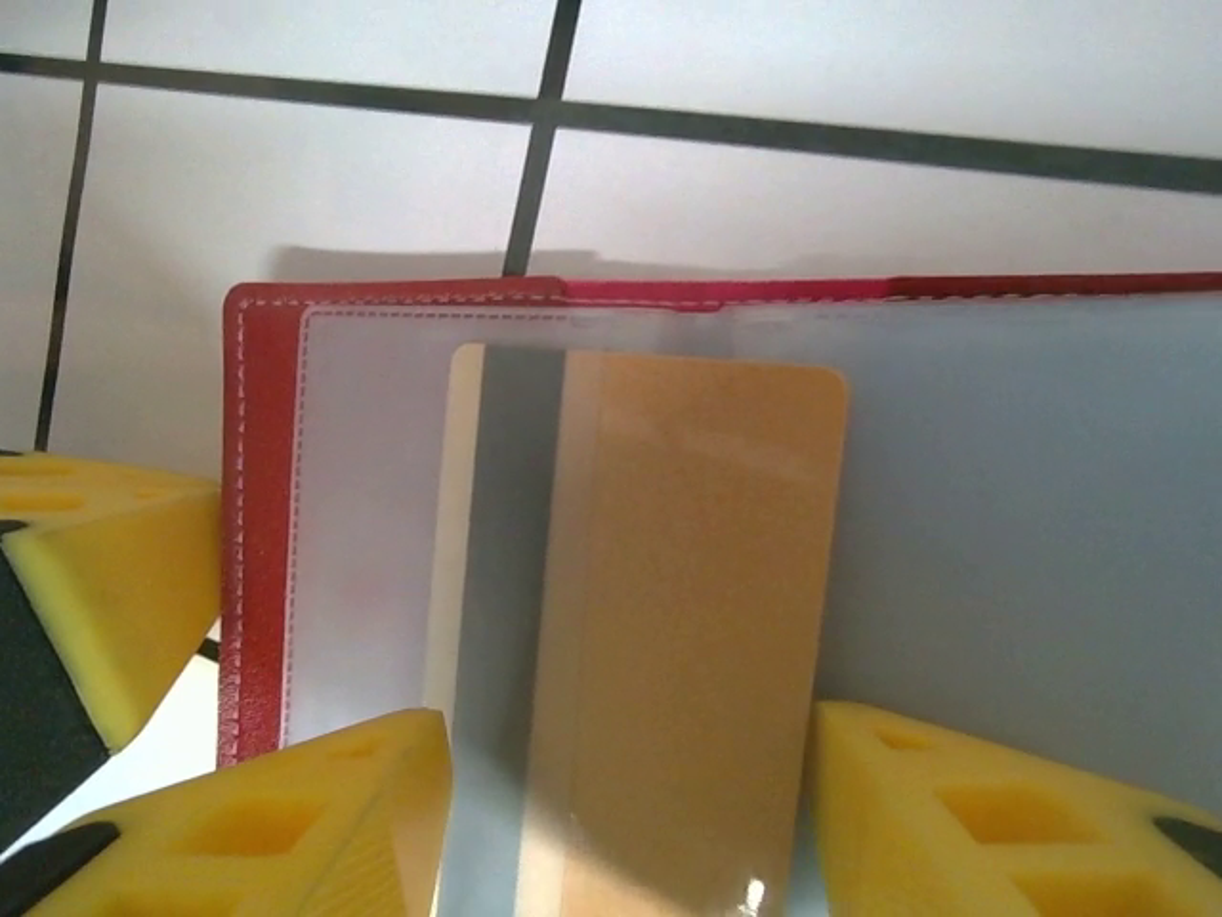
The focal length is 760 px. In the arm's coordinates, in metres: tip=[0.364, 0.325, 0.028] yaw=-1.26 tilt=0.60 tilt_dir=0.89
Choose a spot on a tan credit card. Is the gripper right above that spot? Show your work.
Tan credit card: pixel (688, 612)
Where the gripper would land: (631, 741)
Offset right in the picture: about 0.007 m
Offset up in the picture: about 0.017 m
Picture right, in the arm's axes = (cos(yaw), sin(yaw)) = (cos(-1.26), sin(-1.26)) = (0.306, -0.952)
Picture up, in the arm's axes = (-sin(yaw), cos(yaw)) = (0.952, 0.306)
Move = offset right * picture right + offset up * picture up = 0.007 * (0.306, -0.952) + 0.017 * (0.952, 0.306) = (0.018, -0.001) m
Goal = tip + move = (0.364, 0.325) + (0.018, -0.001) = (0.382, 0.324) m
Distance to move = sqrt(0.018^2 + (-0.001)^2) = 0.018 m
Lined up (within 0.02 m)? 0.018 < 0.02, so yes
